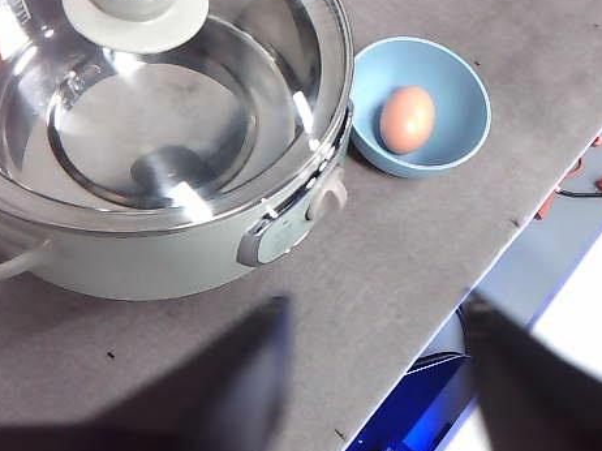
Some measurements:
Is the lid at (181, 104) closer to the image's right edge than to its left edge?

no

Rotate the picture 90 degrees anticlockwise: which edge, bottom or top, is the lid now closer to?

bottom

